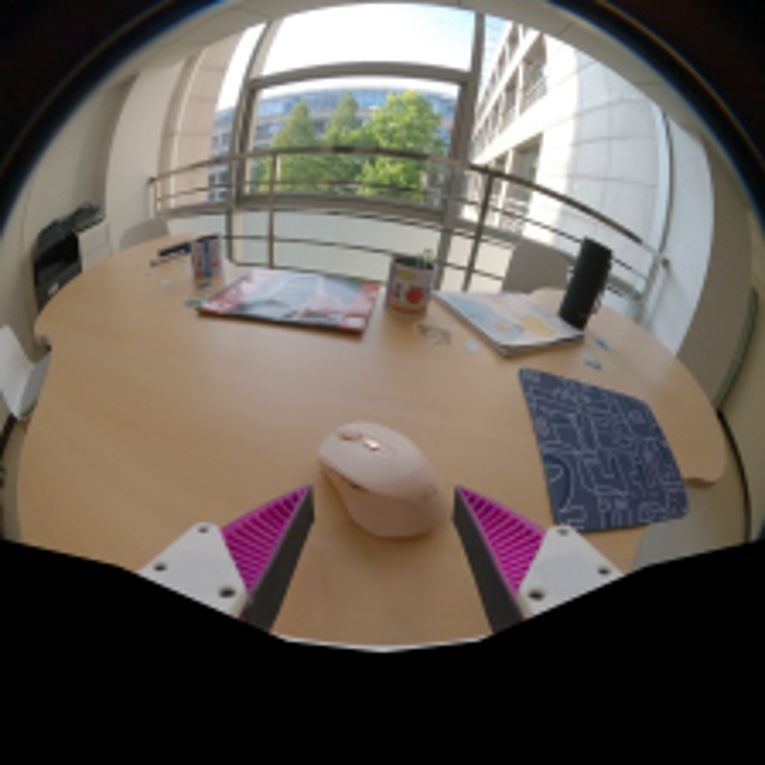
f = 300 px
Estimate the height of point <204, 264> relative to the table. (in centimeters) 3.0
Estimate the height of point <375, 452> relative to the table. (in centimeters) 3.7
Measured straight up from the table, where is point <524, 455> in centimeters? 0.0
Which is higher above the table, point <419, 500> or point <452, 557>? point <419, 500>
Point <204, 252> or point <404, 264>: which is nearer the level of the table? point <204, 252>
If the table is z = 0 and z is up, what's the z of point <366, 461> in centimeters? 3.7
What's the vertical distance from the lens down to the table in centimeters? 21.0
